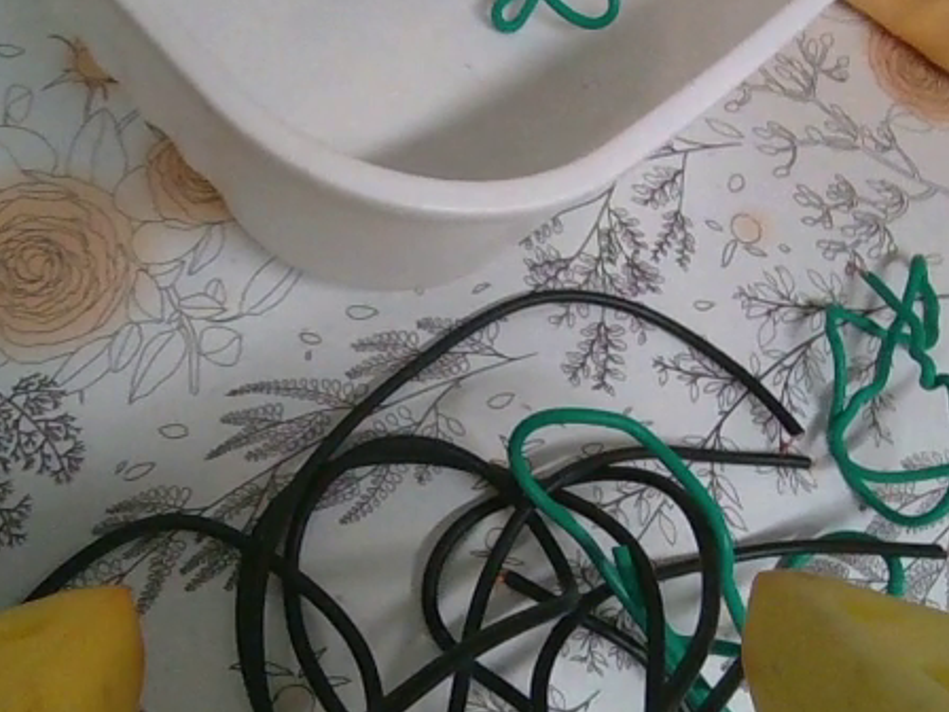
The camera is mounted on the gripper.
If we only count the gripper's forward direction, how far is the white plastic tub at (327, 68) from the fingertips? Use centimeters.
Around 14.3cm forward.
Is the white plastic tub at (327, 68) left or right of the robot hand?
It's left for the white plastic tub at (327, 68).
